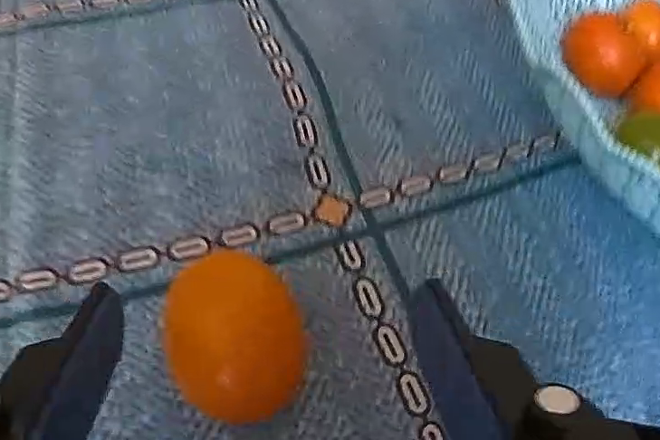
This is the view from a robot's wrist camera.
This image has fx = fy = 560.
width (the orange fruit at (234, 343)) - 3.4 centimeters.
the orange fruit at (234, 343) distance to camera - 11.7 centimeters.
